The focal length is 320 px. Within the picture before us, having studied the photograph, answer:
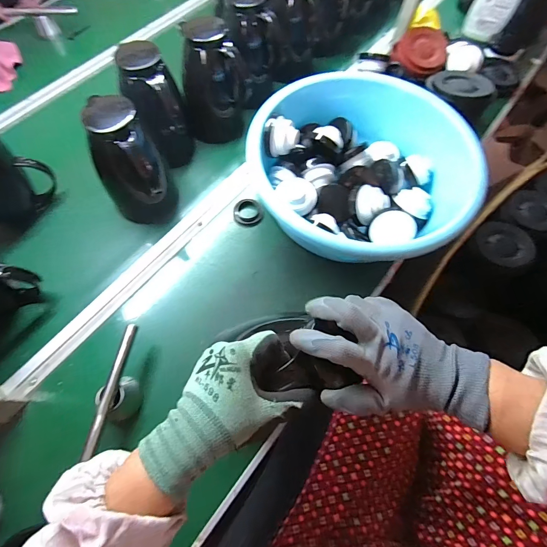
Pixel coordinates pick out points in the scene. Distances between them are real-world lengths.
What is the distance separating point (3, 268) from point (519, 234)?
0.958m

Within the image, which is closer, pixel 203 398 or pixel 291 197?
pixel 203 398

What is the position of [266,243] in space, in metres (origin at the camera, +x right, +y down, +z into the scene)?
(-0.018, -0.060, 0.612)

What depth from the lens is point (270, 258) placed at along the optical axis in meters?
0.601

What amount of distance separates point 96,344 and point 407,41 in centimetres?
95.3

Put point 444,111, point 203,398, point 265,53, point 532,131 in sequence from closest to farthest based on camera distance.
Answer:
point 203,398 → point 444,111 → point 265,53 → point 532,131

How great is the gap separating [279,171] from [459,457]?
19.44 inches

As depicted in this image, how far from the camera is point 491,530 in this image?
0.392 metres

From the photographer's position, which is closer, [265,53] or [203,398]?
[203,398]

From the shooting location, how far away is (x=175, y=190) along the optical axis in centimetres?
62.8

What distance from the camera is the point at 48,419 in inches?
19.61

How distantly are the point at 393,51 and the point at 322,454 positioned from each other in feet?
2.968

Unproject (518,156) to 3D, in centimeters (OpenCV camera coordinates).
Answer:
(118.9, -58.3, 165.4)

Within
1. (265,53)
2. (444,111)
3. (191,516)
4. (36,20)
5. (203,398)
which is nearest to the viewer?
(203,398)

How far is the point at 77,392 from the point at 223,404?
38.3cm

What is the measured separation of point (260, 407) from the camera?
0.950ft

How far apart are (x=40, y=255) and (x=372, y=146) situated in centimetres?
70.1

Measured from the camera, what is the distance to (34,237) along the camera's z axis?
59.7 centimetres

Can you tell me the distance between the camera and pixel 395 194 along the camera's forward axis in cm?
62.3

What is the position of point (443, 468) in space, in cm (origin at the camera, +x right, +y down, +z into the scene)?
(21.5, 24.7, 45.5)

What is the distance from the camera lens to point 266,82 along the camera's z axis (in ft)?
2.317

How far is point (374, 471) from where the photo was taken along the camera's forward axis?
39.8cm

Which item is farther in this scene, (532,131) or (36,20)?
(532,131)
